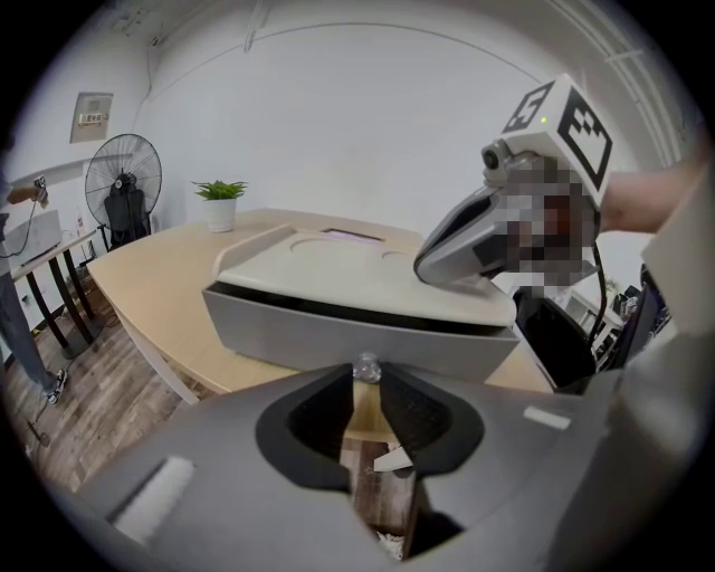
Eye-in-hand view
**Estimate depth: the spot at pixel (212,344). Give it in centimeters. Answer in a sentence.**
The spot at pixel (212,344) lies at roughly 12.5cm from the camera.

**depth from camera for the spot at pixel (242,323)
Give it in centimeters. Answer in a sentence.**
The estimated depth of the spot at pixel (242,323) from the camera is 11.5cm.

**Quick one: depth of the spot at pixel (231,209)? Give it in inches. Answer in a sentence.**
From the viewpoint of this photo, the spot at pixel (231,209) is 16.3in away.

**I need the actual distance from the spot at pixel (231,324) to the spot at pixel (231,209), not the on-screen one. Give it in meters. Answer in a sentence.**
A string stretched from the spot at pixel (231,324) to the spot at pixel (231,209) would measure 0.487m.

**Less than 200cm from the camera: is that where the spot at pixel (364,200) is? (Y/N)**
Y.

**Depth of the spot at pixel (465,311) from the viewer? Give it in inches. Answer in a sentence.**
In camera coordinates, the spot at pixel (465,311) has a depth of 4.8in.

